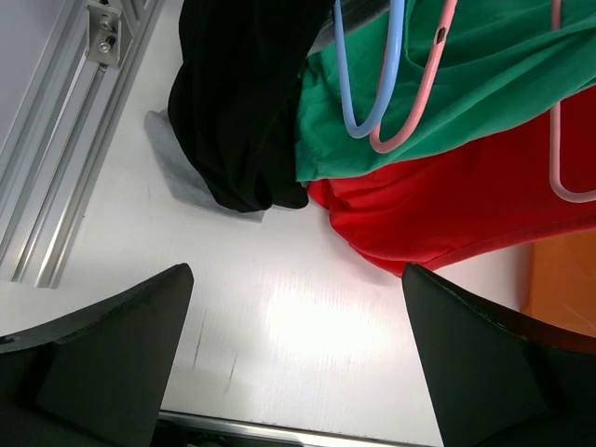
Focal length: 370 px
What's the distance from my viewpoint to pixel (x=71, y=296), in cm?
37.1 centimetres
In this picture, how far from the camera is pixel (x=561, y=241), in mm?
427 millimetres
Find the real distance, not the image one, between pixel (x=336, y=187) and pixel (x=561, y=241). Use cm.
27.6 centimetres
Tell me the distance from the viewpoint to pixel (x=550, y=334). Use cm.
7.7 centimetres
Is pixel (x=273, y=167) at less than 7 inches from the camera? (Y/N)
N
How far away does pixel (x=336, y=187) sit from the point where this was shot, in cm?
40.8 centimetres
